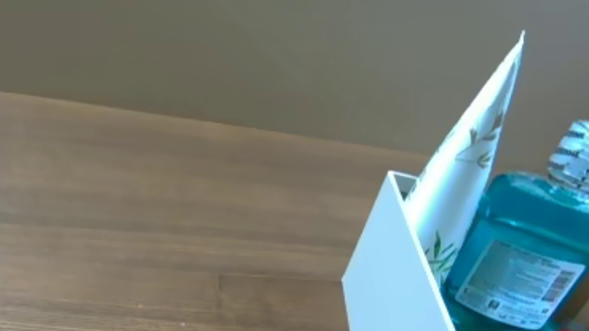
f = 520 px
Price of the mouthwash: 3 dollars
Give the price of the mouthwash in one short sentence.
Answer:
The mouthwash costs 3 dollars.
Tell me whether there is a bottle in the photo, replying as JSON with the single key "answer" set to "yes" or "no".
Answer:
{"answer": "yes"}
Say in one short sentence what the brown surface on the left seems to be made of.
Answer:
The brown surface seems to be made of wood.
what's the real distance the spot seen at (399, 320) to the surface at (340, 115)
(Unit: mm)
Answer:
403 millimeters
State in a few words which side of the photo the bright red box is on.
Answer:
The box is white, on the right.
